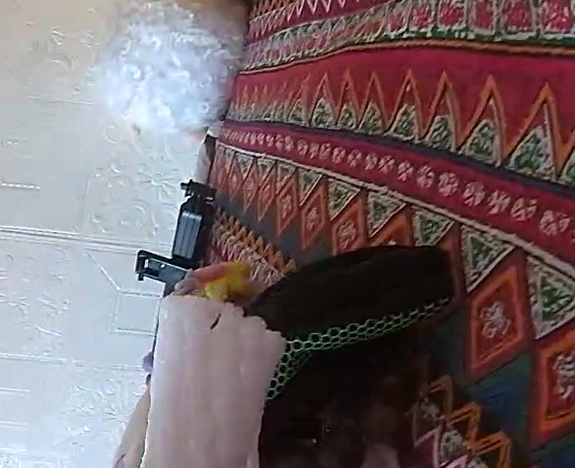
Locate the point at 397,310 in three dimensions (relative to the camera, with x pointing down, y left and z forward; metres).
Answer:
(0.027, -0.041, 0.185)

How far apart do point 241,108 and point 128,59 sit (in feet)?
0.405

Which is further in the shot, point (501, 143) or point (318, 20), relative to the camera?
point (318, 20)

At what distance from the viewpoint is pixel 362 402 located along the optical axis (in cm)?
18.6

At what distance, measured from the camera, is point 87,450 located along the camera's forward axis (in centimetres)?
66.8

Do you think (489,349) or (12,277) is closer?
(489,349)

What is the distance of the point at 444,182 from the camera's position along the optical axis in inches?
8.27

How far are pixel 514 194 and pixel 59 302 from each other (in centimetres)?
57.8

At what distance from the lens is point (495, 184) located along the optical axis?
184 millimetres

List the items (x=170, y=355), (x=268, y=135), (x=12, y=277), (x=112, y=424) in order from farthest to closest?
1. (x=112, y=424)
2. (x=12, y=277)
3. (x=268, y=135)
4. (x=170, y=355)

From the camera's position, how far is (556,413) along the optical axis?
0.138 m

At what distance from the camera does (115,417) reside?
67.2 cm

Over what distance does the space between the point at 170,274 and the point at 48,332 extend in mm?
245

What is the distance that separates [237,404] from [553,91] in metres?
0.151

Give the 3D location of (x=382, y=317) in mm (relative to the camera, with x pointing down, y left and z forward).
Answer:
(29, -35, 184)

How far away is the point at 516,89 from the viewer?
17.6 cm

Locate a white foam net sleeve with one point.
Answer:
(203,425)

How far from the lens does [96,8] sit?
20.83 inches
